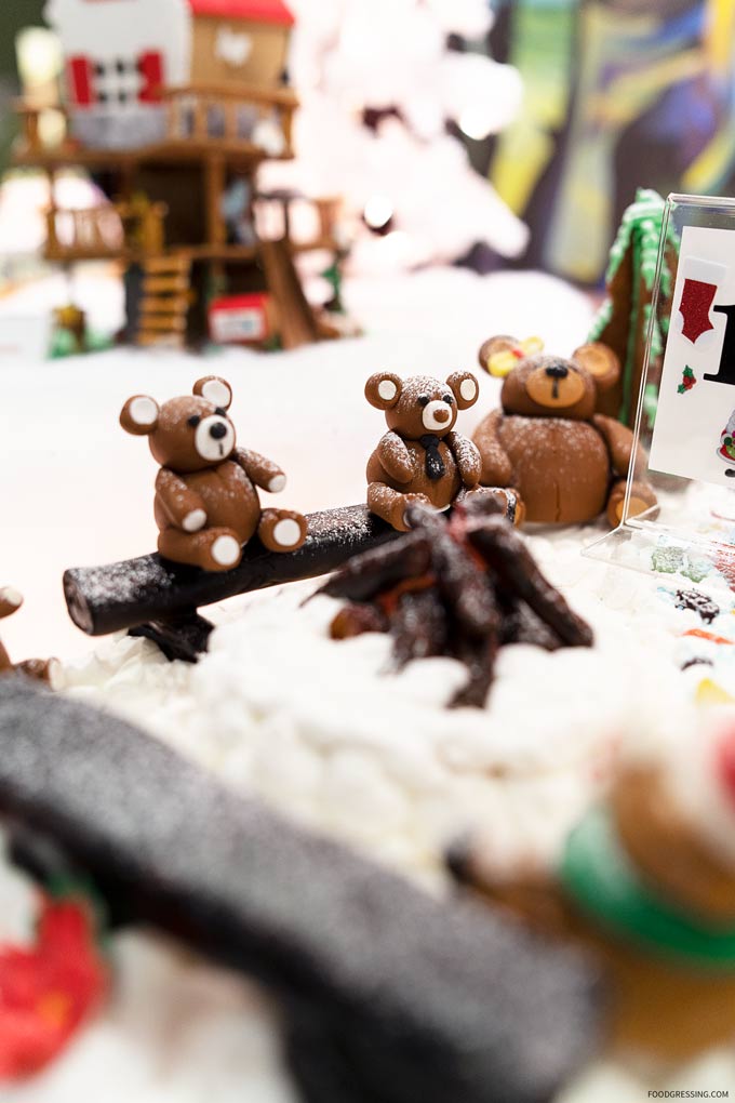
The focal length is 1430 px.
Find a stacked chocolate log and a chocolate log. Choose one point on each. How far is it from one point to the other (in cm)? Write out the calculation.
Stacked chocolate log: at (454, 594), depth ≈ 50.5 cm
Chocolate log: at (206, 588), depth ≈ 62.3 cm
Difference in the image plane ≈ 10.1 cm
Depth difference = 62.3 − 50.5 = 11.8 cm
Straight-line distance = √(difference in the image plane² + depth difference²) = √(10.1² + 11.8²) = 15.5 cm
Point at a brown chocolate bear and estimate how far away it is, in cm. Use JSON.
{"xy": [209, 481], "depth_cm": 61.0}
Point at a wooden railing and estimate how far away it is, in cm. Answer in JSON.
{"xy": [231, 116], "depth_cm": 110.7}
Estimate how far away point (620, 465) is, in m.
0.790
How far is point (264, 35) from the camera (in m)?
1.161
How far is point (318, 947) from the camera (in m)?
0.399
